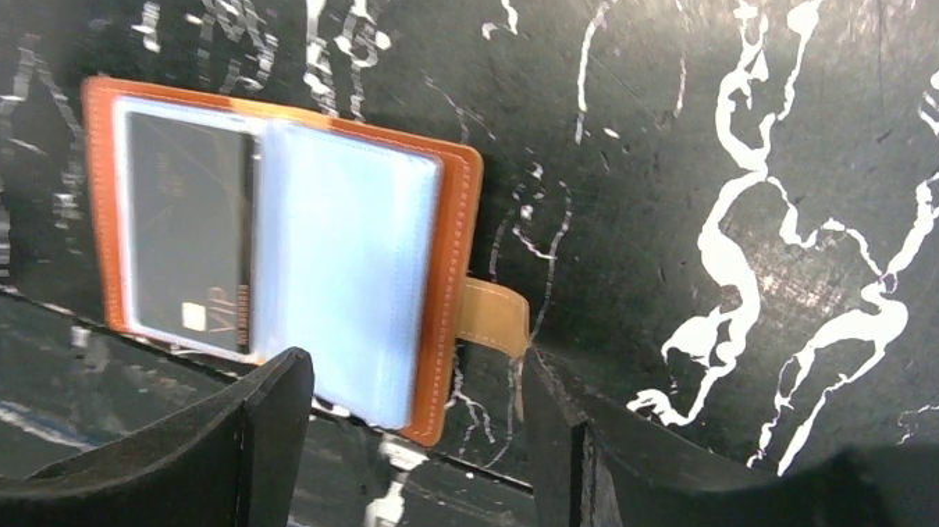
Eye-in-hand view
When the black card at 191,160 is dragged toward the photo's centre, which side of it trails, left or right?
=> left
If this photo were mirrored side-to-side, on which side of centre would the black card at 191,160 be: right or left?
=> right
